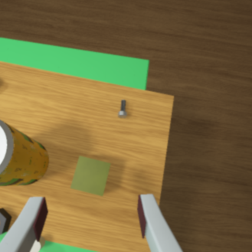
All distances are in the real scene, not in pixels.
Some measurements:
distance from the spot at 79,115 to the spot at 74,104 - 2cm
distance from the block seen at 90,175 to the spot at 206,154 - 92cm
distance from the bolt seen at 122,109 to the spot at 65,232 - 19cm
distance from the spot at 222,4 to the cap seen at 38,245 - 161cm
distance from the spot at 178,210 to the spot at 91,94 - 83cm
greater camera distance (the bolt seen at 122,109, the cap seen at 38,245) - the bolt
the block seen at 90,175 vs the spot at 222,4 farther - the spot at 222,4
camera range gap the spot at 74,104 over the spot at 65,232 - 5cm
